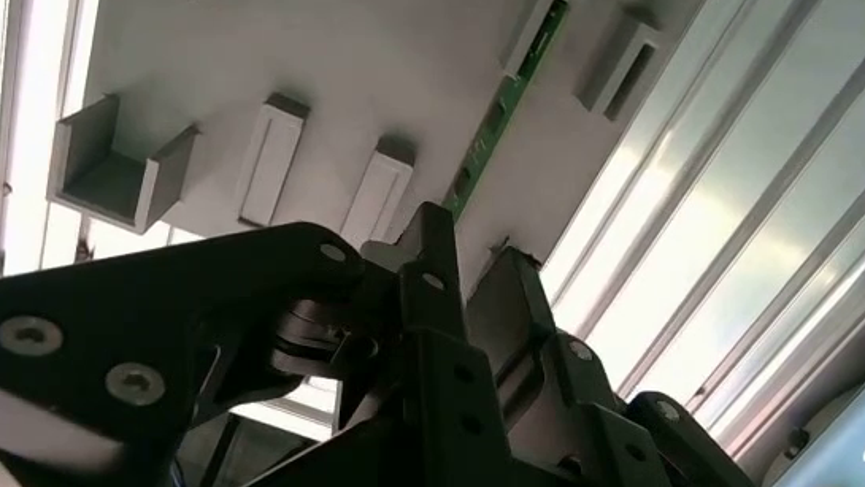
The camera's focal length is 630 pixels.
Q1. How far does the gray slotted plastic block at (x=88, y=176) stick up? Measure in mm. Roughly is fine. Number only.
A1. 37

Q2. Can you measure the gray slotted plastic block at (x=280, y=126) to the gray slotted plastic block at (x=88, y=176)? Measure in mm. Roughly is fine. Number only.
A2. 79

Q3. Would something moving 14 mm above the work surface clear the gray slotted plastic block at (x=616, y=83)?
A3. No

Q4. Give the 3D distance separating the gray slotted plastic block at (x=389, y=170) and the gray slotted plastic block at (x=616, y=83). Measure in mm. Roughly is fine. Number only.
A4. 92

